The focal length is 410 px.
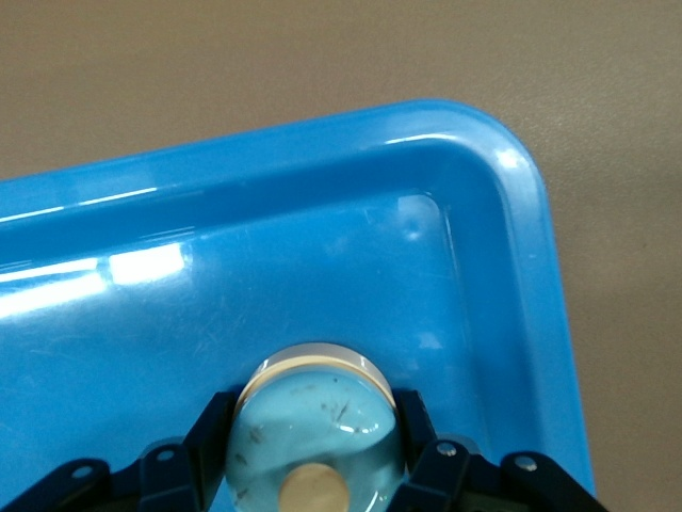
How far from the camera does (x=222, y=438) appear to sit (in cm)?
13.6

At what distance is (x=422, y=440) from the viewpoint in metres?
0.120

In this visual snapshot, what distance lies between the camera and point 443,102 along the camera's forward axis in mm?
122

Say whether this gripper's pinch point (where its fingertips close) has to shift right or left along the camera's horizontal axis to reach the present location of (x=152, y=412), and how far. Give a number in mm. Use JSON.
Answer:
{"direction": "left", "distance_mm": 63}

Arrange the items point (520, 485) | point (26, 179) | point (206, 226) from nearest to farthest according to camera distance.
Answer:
point (520, 485)
point (26, 179)
point (206, 226)

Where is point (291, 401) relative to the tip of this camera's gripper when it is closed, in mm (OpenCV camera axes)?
(-5, -16, -40)

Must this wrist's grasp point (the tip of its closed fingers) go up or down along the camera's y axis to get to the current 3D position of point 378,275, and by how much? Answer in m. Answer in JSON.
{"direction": "up", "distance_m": 0.053}

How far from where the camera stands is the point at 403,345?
15.5 cm

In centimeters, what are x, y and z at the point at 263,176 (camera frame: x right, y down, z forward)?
(-2.4, -2.5, 12.5)

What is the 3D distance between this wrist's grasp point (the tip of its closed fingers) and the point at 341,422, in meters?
0.045

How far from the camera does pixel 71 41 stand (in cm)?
15.4

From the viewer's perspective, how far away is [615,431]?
0.160 metres

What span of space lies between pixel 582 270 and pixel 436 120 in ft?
0.282

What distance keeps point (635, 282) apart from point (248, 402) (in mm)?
149

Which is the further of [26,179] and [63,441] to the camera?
[63,441]

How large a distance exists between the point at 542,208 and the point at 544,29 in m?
0.077

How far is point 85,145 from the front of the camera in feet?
0.513

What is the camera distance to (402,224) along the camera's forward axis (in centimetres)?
15.3

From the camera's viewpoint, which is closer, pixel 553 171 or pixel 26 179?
pixel 26 179

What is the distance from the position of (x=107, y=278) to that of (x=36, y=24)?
0.099 m

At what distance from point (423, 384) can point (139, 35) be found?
170 millimetres

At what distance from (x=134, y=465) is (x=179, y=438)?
3.9 cm

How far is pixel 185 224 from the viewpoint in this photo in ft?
0.484

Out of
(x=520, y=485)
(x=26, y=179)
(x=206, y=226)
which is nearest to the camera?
(x=520, y=485)

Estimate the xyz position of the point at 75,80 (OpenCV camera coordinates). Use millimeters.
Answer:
(-102, -67, 155)

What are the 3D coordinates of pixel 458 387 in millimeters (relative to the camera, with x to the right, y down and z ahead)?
(44, 49, 156)
